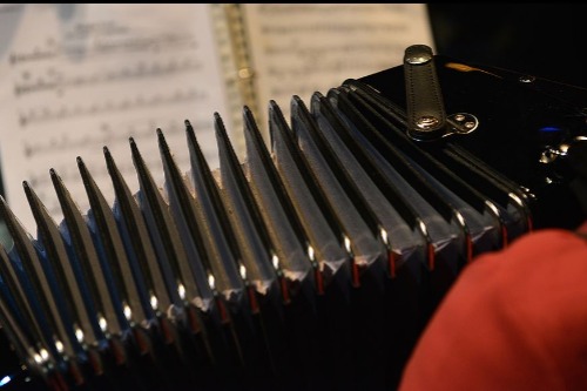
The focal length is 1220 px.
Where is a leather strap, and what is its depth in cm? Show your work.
Position in the image: (423, 94)
Endpoints: (417, 45), (429, 140)
Apparent size = √((429 − 417)² + (140 − 45)²) = 96 px
Real size ≈ 6.5 cm
Depth = focal length × real size ÷ apparent size = 1220 × 6.5 ÷ 96 = 82.6 cm
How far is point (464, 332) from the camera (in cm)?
71.8
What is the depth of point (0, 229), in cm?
85.0
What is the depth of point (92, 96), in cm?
132.7
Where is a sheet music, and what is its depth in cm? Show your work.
Position in the image: (325, 44)
Endpoints: (250, 60), (429, 22)
Apparent size = √((429 − 250)² + (60 − 22)²) = 183 px
Real size ≈ 21.0 cm
Depth = focal length × real size ÷ apparent size = 1220 × 21.0 ÷ 183 = 140.0 cm
